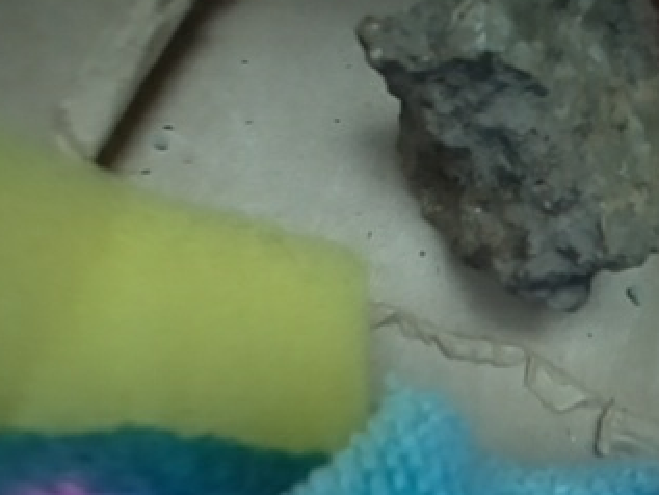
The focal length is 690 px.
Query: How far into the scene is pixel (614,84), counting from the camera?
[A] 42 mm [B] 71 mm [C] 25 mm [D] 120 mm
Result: [B]
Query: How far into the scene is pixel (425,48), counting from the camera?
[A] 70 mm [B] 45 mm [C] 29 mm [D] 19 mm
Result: [A]
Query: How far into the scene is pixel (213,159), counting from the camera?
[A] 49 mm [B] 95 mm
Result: [B]
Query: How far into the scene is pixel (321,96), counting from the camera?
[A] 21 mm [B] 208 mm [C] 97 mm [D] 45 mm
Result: [C]
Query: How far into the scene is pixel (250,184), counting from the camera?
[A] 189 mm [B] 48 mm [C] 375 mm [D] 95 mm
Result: [D]
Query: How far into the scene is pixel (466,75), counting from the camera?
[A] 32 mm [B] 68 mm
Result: [B]
